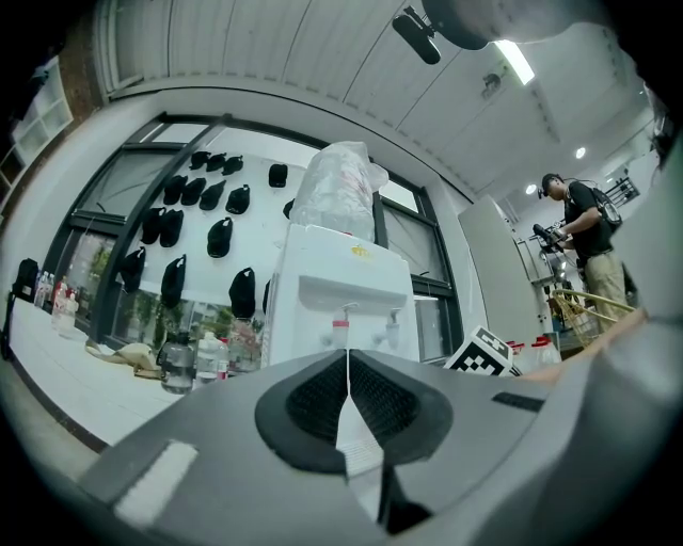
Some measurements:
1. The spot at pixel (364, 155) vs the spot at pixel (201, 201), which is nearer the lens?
Of the spot at pixel (364, 155) and the spot at pixel (201, 201), the camera is closer to the spot at pixel (364, 155).
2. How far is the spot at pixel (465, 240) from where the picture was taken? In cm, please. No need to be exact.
Along the camera's viewing axis, the spot at pixel (465, 240) is 139 cm out.
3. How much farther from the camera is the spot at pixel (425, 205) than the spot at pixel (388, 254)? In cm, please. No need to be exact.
The range offset of the spot at pixel (425, 205) beyond the spot at pixel (388, 254) is 160 cm.
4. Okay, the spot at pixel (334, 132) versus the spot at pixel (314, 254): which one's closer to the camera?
In this photo, of the spot at pixel (334, 132) and the spot at pixel (314, 254), the one closer to the camera is the spot at pixel (314, 254).
